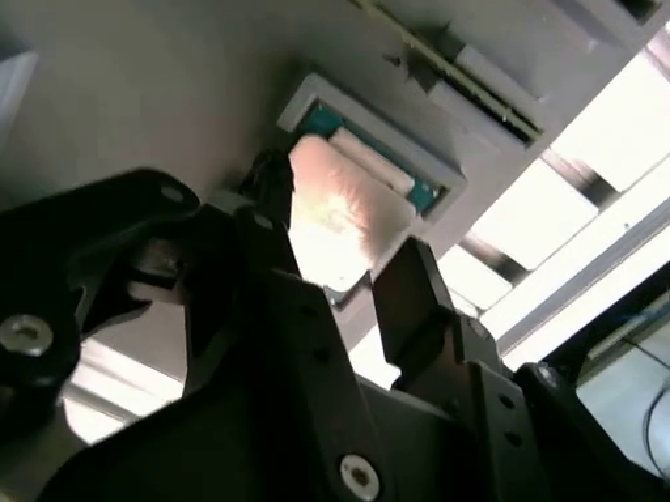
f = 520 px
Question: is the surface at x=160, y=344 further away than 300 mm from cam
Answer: Nope.

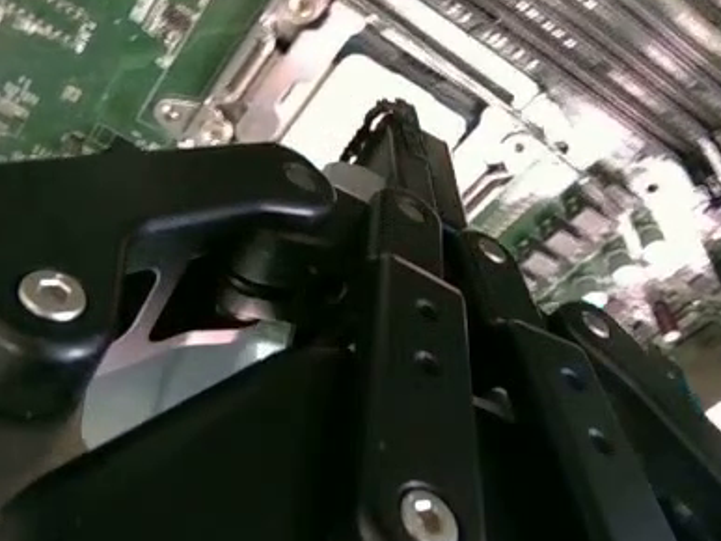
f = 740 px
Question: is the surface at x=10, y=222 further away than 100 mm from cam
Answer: Nope.

